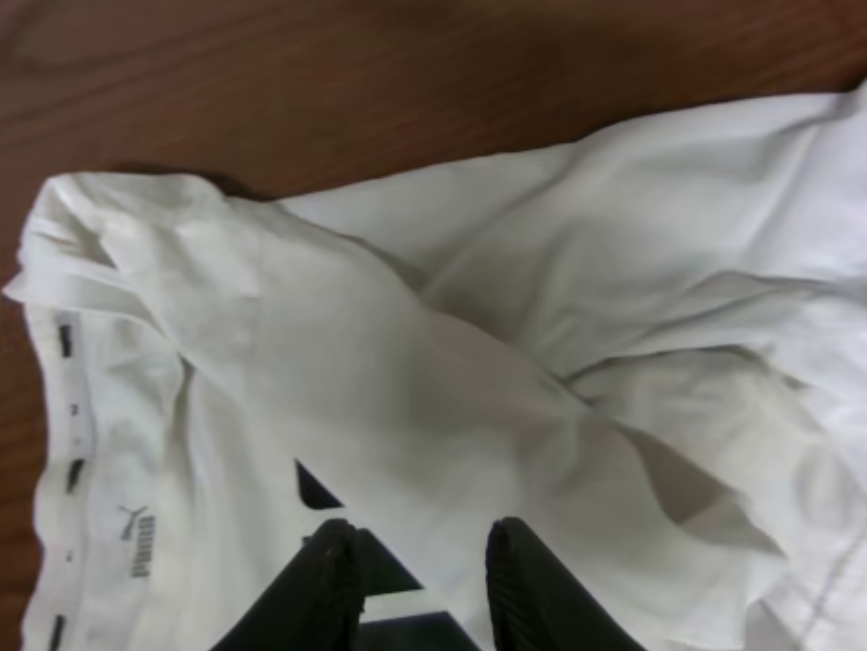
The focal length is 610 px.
| the white cloth at (719, 398) left or right of hand | right |
| end effector to the white cloth at (719, 398) axial (cm) | 8.9 |
